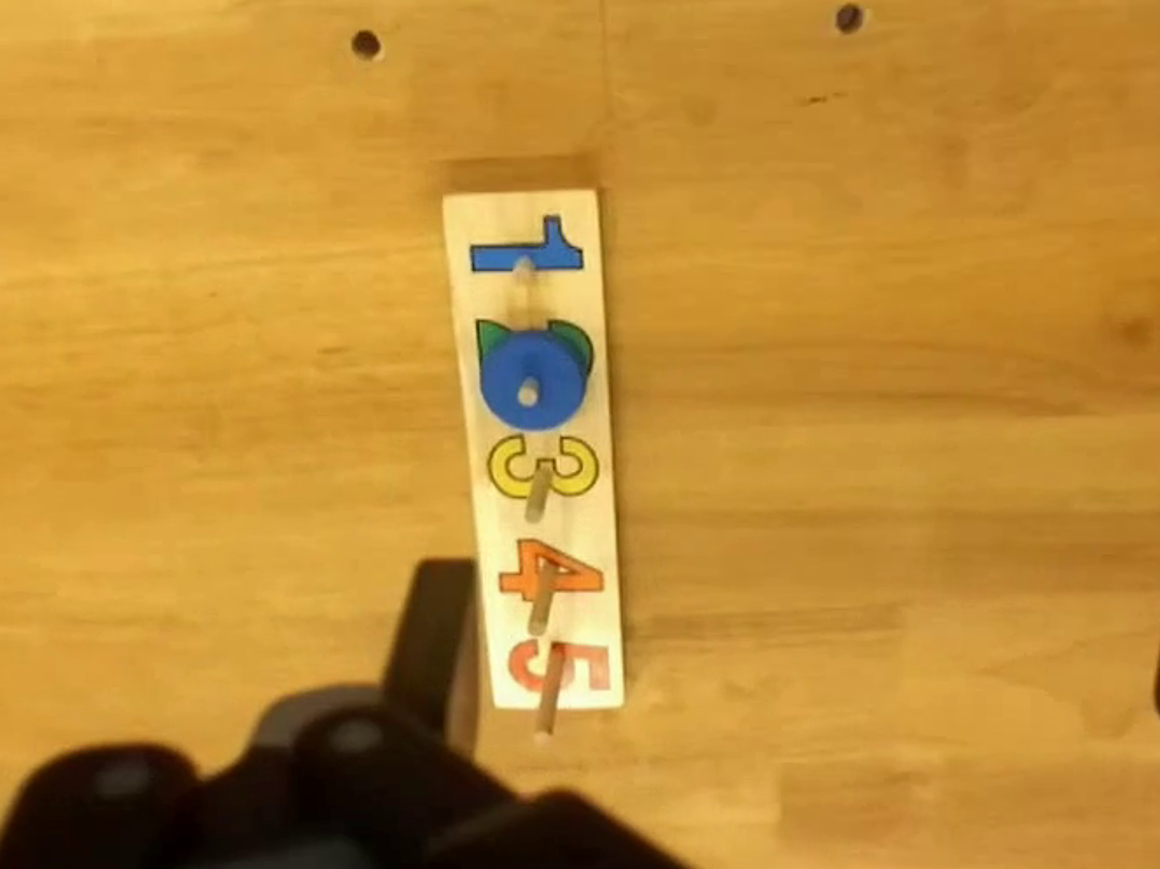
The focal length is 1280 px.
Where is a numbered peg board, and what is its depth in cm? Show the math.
Pixel: (578, 520)
Endpoints: (467, 466), (611, 454)
Apparent size = √((611 − 467)² + (466 − 454)²) = 144 px
Real size ≈ 5.6 cm
Distance = focal length × real size / apparent size = 1280 × 5.6 / 144 = 49.8 cm
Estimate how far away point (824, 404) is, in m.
0.479
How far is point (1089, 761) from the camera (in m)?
0.543
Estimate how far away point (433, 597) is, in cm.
14.4
